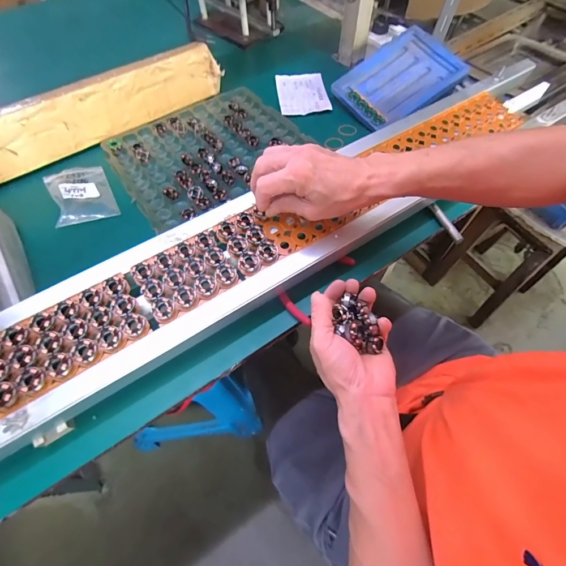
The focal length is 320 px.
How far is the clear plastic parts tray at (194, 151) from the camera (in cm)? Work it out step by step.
Opposite edges: (128, 193), (286, 117)
Physical size ≈ 31.5 cm
Size in pixels = √((286 - 128)² + (193 - 117)²) = 175 px
Depth = focal length · physical size / size in pixels = 320 · 31.5 / 175 = 57.6 cm
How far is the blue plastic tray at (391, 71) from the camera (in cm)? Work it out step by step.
Opposite edges: (353, 114), (445, 46)
Physical size ≈ 22.0 cm
Size in pixels = √((445 - 353)² + (114 - 46)²) = 114 px
Depth = focal length · physical size / size in pixels = 320 · 22.0 / 114 = 61.8 cm
